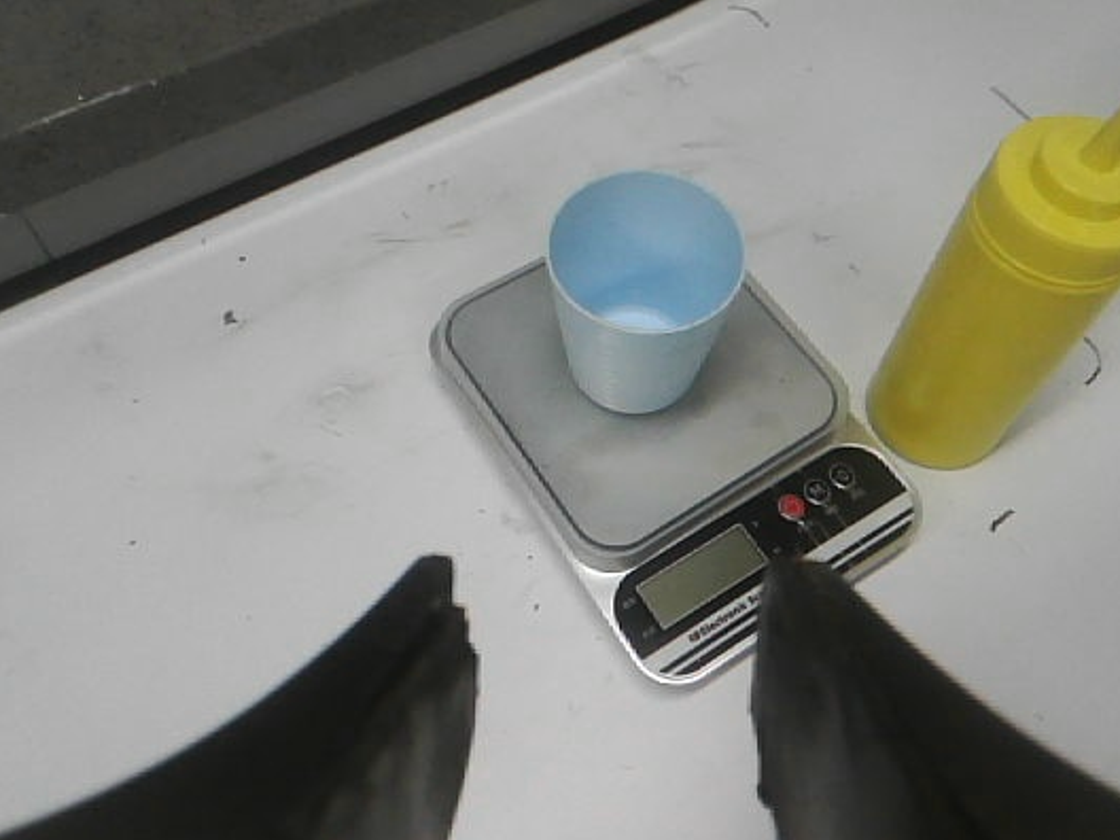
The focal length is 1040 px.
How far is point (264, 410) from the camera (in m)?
0.48
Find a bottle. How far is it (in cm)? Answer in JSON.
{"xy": [1057, 225], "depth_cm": 34.3}
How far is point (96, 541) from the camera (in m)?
0.44
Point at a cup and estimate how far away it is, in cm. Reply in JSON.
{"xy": [648, 247], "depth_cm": 42.6}
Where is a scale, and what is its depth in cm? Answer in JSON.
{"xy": [671, 508], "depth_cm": 42.5}
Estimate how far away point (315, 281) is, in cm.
51.7
